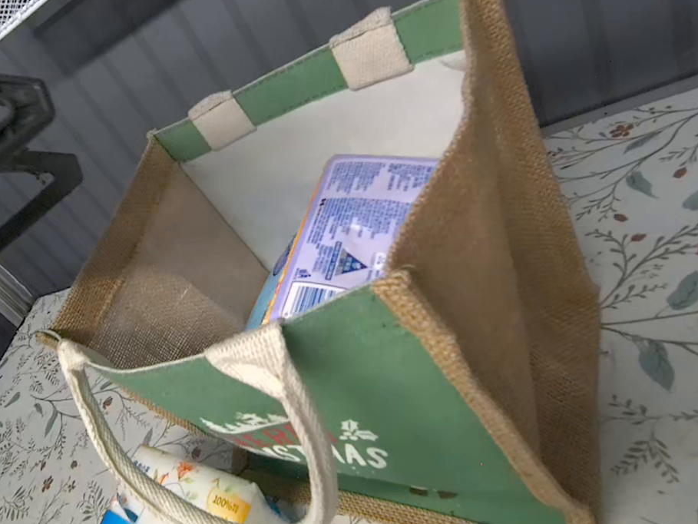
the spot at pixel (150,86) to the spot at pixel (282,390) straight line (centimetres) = 49.6
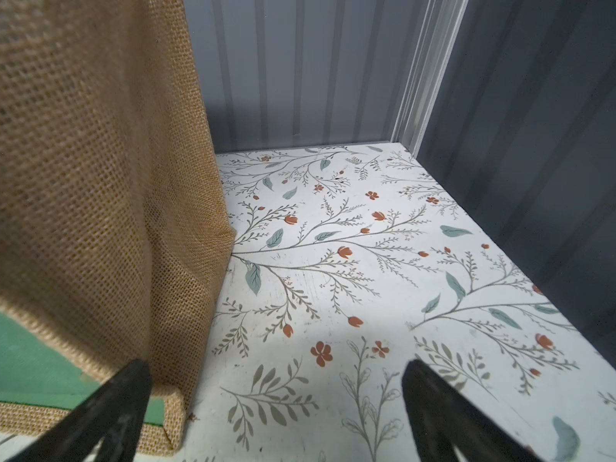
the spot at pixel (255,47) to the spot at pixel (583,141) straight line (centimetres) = 38.1
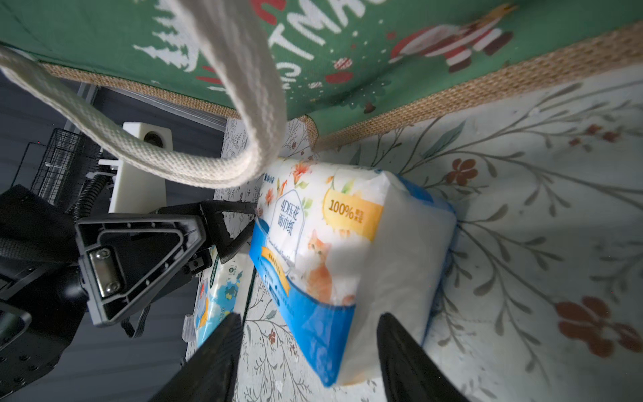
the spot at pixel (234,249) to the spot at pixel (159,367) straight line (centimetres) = 65.2
